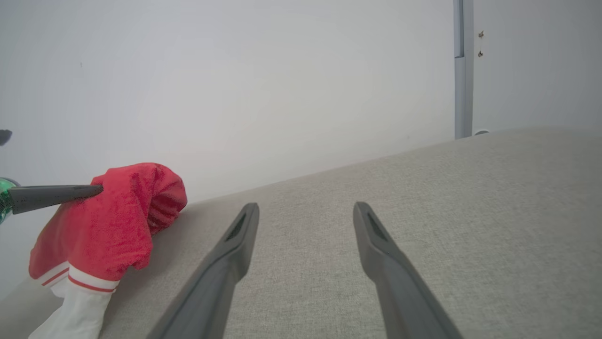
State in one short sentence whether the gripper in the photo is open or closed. The gripper is open.
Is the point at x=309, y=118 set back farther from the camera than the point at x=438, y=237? yes
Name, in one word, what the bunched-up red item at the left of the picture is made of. Fabric
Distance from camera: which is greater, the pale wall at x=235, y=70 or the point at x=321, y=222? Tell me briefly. It would be the pale wall at x=235, y=70.
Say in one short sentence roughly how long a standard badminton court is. A standard badminton court is about 13.4 metres long.
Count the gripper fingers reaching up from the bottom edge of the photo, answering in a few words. Two gripper fingers
